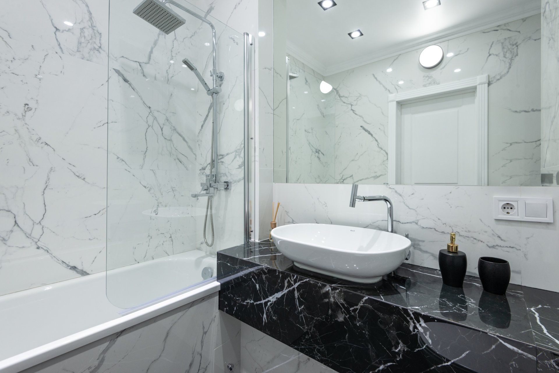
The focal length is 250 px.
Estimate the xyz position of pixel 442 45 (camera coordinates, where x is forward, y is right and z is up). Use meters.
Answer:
(1.16, 0.75, 0.65)

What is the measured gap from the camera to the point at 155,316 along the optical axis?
46.0 inches

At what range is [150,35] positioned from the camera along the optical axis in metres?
1.30

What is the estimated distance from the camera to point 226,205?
1.62 metres

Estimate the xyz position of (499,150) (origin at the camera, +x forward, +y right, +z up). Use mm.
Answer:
(1028, 900, 146)

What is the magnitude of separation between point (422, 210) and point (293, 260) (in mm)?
648

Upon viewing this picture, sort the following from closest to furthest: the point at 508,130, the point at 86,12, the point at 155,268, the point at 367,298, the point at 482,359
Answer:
the point at 482,359 → the point at 367,298 → the point at 508,130 → the point at 155,268 → the point at 86,12

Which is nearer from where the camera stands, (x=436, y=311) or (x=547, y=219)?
(x=436, y=311)

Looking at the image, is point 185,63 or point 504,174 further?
point 185,63

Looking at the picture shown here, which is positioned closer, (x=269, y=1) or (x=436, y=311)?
(x=436, y=311)

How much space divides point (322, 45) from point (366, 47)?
298mm

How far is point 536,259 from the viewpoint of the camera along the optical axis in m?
0.93

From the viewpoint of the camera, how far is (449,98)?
3.75 feet

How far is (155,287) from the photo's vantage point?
4.18 feet

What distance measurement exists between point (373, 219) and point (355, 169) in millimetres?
303

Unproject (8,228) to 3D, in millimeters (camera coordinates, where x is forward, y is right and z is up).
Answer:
(1406, -1518, -233)

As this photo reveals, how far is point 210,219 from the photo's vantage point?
5.09 feet

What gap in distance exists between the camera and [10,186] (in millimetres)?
1404

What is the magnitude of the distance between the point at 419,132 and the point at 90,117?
1.97 m

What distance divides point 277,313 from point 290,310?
0.08 m

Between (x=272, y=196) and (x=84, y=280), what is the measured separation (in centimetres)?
130

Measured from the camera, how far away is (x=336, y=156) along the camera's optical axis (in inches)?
59.8

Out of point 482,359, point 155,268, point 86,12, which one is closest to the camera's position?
point 482,359
